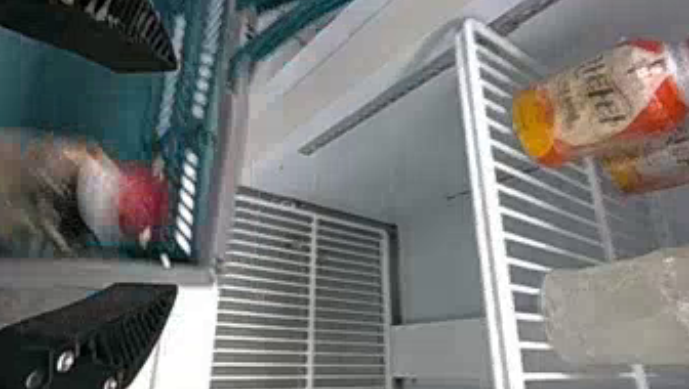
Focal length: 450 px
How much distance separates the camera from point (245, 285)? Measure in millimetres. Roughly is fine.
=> Point (245, 285) has a depth from the camera of 662 mm.
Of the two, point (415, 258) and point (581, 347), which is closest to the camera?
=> Between point (415, 258) and point (581, 347), the lens is nearest to point (581, 347).
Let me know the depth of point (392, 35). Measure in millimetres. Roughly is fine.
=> From where the picture was taken, point (392, 35) is about 381 mm away.
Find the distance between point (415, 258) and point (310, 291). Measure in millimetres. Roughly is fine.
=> The distance from point (415, 258) to point (310, 291) is 211 mm.
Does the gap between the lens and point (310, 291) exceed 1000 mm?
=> no
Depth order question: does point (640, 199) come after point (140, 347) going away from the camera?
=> yes
